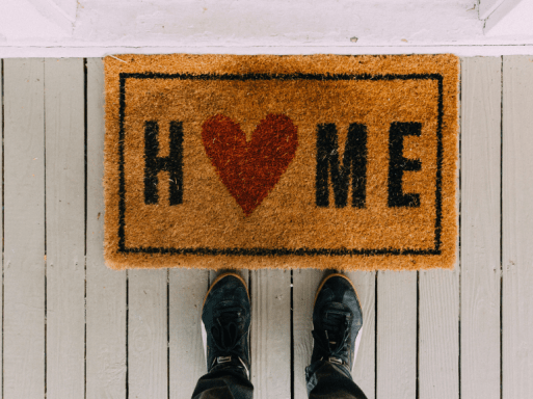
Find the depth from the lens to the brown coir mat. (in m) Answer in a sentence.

Along the camera's viewing axis, the brown coir mat is 0.990 m out.

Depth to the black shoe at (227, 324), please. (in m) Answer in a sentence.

In this image, the depth of the black shoe at (227, 324) is roughly 0.979 m.

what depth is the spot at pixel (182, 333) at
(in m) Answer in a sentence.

The z-distance from the camera to the spot at pixel (182, 333) is 1.004 m.

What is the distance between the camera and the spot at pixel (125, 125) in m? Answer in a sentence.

Along the camera's viewing axis, the spot at pixel (125, 125) is 0.983 m out.

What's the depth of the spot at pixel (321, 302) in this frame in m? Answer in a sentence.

The distance between the lens and the spot at pixel (321, 302) is 0.982 m.

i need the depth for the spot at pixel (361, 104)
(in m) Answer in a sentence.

Measured from the camera, the spot at pixel (361, 104) is 0.984 m away.

